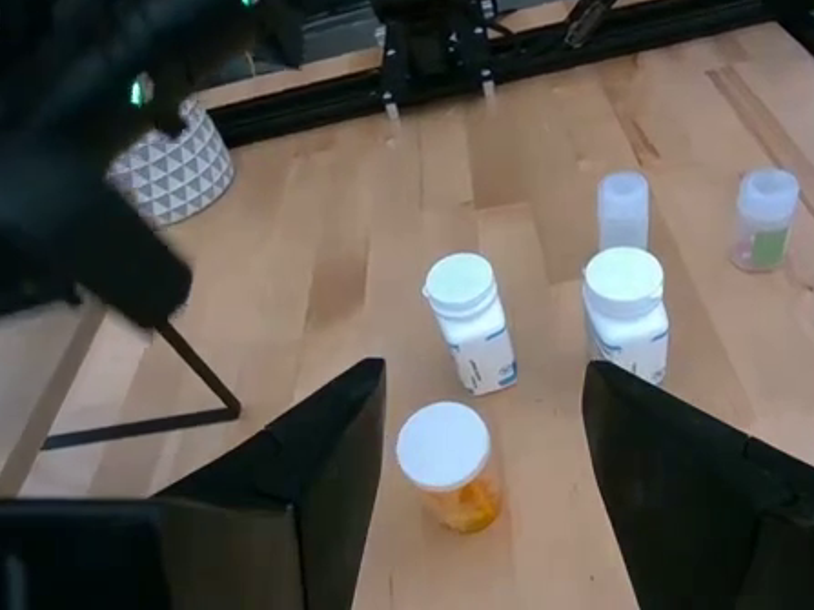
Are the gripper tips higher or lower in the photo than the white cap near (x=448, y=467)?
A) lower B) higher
B
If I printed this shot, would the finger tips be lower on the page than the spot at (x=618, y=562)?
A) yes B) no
B
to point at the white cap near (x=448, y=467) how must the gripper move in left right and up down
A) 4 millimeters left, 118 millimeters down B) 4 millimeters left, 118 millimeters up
A
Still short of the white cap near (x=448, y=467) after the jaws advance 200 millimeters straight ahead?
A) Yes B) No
B
